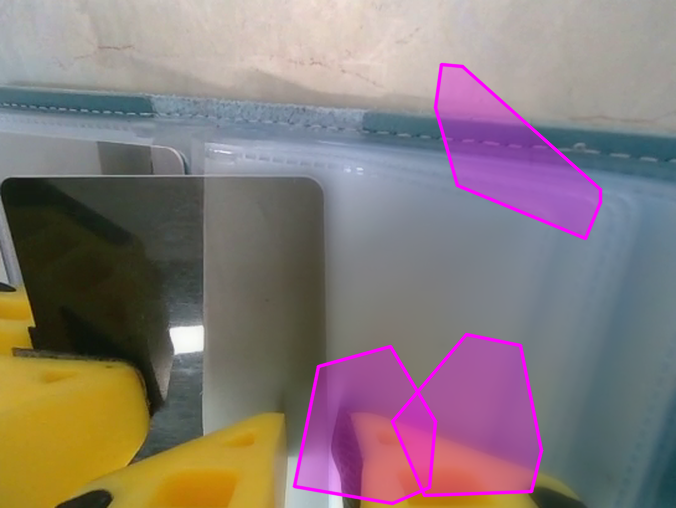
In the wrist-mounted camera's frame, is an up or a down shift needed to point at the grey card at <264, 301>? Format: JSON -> {"value": "up"}
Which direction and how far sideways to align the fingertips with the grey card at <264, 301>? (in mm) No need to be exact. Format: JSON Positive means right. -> {"right_mm": -9}
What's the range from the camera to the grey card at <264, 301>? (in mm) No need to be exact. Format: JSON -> {"value_mm": 84}
